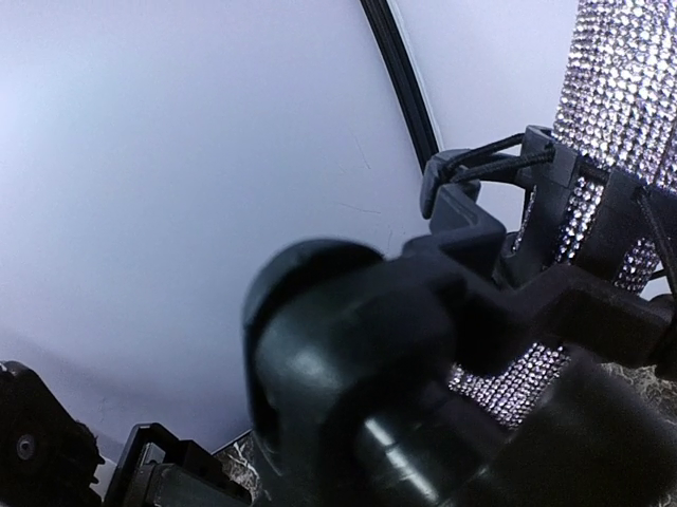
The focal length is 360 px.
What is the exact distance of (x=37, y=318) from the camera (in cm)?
38.3

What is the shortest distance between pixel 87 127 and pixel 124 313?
254 millimetres

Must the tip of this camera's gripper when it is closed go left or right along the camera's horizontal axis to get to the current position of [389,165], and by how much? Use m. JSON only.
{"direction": "right", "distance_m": 0.101}

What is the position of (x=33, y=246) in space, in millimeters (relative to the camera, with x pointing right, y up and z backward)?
(-384, 10, -364)

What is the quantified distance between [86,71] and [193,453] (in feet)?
1.47

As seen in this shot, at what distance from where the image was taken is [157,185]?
1.406 feet

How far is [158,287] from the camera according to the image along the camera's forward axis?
1.512ft

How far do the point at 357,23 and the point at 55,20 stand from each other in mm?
440

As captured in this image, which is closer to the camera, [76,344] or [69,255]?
[69,255]

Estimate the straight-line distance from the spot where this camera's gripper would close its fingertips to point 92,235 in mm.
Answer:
442

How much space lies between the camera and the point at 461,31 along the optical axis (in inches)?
15.96

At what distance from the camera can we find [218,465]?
0.16 meters

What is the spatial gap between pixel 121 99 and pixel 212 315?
325 mm

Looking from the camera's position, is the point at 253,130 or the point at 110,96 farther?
the point at 253,130

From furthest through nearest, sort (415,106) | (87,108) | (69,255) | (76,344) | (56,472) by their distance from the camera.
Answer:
(415,106) → (76,344) → (69,255) → (87,108) → (56,472)

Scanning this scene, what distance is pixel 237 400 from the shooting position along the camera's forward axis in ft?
1.84

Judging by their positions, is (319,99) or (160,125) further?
(319,99)

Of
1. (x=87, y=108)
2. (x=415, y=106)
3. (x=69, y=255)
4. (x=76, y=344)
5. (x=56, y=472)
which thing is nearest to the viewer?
(x=56, y=472)

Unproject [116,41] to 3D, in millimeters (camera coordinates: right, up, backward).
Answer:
(-268, 269, -350)

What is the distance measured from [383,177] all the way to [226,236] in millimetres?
271

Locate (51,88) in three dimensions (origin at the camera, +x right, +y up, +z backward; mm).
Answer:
(-345, 207, -326)

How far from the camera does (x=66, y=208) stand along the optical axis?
37.7 cm

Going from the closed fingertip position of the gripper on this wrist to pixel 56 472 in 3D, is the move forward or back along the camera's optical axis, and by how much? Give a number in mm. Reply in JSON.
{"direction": "back", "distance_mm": 27}

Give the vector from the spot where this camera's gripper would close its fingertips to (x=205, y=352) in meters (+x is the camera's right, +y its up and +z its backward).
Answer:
(-0.187, -0.097, -0.422)

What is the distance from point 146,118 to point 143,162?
2.21 inches

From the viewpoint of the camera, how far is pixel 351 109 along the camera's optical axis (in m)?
0.53

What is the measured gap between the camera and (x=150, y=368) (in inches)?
18.90
